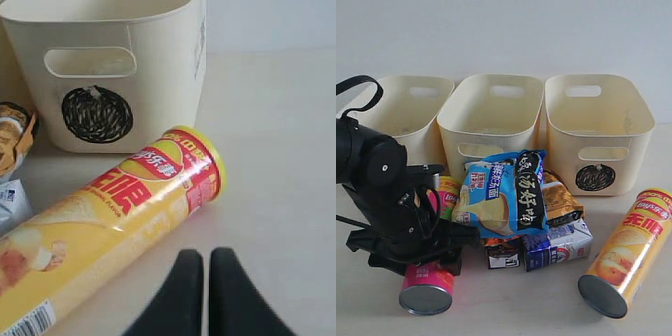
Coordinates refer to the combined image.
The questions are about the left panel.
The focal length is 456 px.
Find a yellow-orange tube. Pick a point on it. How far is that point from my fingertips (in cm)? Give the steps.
Where the fingertips would meet: at (207, 279), depth ≈ 12.0 cm
Yellow-orange tube: at (92, 234), depth ≈ 29.4 cm
Forward = object depth − fingertip depth = 29.4 − 12.0 = 17.4 cm
Right of the fingertips ≈ -7.4 cm
Down from the fingertips ≈ 1.7 cm
Total distance = √(forward² + right² + down²) = √(17.4² + (-7.4)² + 1.7²) = 19.0 cm
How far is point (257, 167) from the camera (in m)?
0.437
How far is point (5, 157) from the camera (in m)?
0.358
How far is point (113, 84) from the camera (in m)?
0.408
